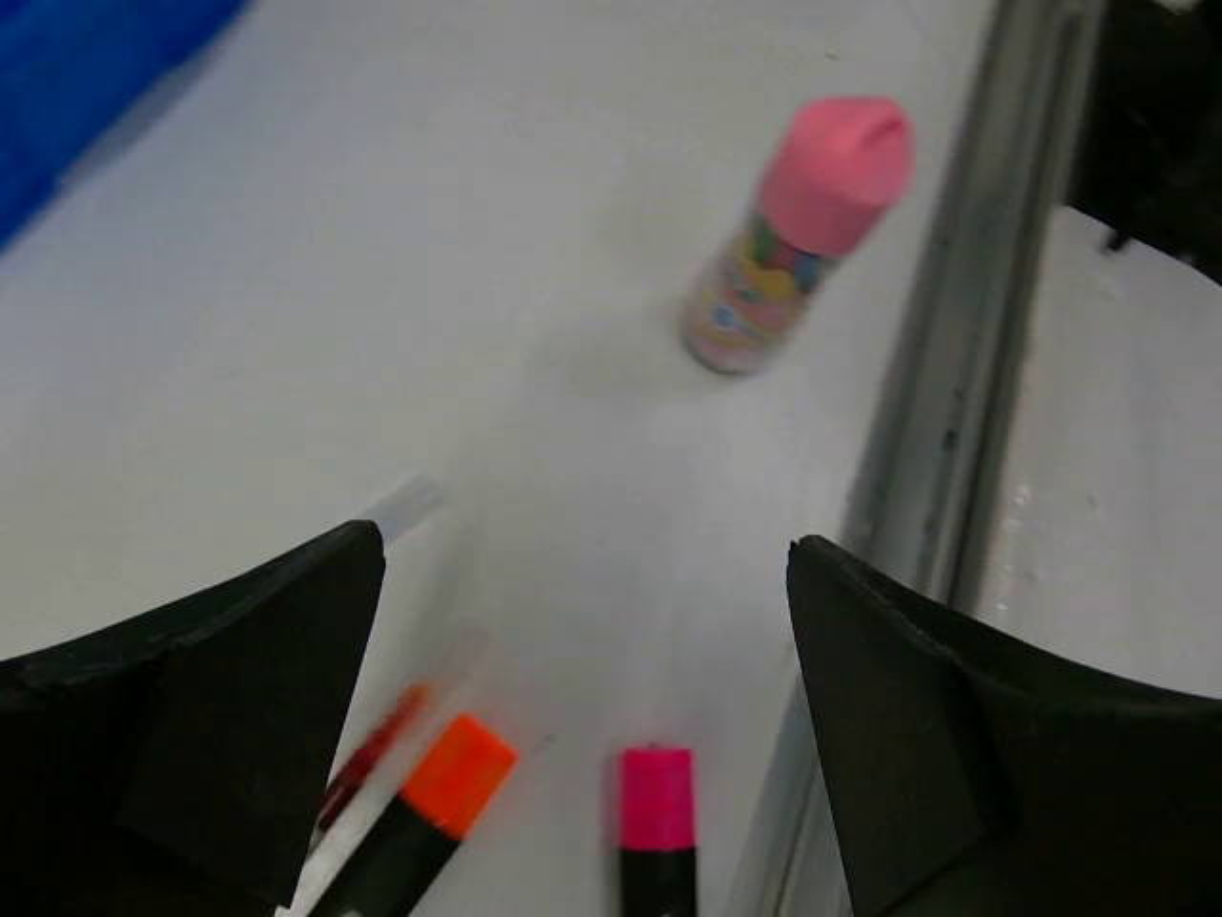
[request] Find the depth of the pink cap at column 842, row 163. I need it in millimetres. Tell me briefly.
[reply] Maybe 231 mm.
[request] What does the pink cap at column 842, row 163 measure across in millimetres? Tell me briefly.
[reply] Approximately 41 mm.
